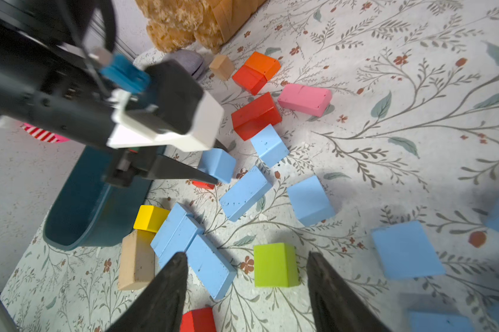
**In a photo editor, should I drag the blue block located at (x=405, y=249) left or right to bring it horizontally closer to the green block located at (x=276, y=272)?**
left

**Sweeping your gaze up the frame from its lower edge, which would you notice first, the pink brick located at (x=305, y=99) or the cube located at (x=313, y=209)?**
the cube

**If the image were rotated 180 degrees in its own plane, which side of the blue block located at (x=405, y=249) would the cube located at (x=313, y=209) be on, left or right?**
right

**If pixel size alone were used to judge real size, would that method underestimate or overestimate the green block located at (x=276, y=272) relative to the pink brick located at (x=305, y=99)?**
overestimate

